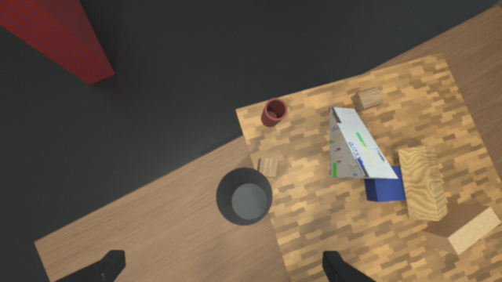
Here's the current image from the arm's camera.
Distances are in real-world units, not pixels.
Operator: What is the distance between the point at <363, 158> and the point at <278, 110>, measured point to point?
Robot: 15.3 centimeters
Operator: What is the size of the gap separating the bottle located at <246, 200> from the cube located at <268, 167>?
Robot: 0.6 centimeters
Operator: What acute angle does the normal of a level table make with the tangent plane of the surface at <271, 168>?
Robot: 90 degrees
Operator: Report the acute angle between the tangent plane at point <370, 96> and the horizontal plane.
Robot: 0 degrees
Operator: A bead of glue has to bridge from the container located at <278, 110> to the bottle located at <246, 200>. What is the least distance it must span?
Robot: 8.7 centimeters
